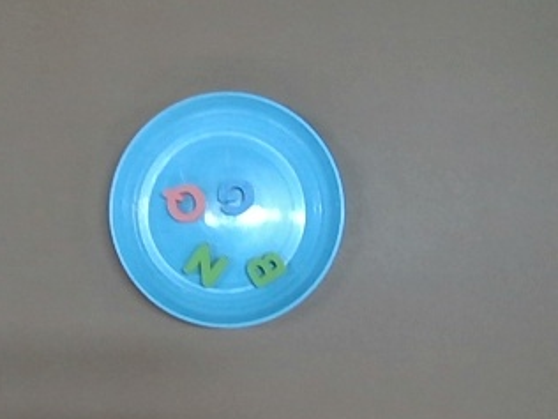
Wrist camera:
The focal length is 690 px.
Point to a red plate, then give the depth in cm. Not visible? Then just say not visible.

not visible

